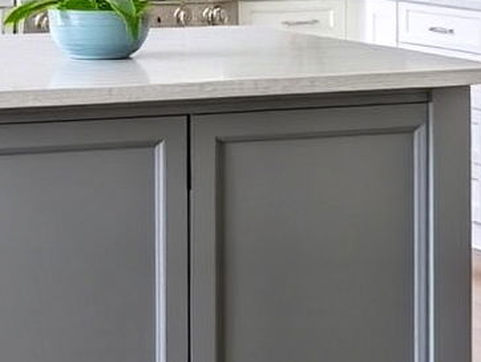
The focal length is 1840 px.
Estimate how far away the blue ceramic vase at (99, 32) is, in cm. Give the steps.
Opposite edges: (49, 31), (148, 33)
Physical size ~ 23.2 cm
Size in pixels = sqrt((148 - 49)**2 + (33 - 31)**2) = 99 px
Distance from the camera = focal length * physical size / size in pixels = 1840 * 23.2 / 99 = 431.2 cm
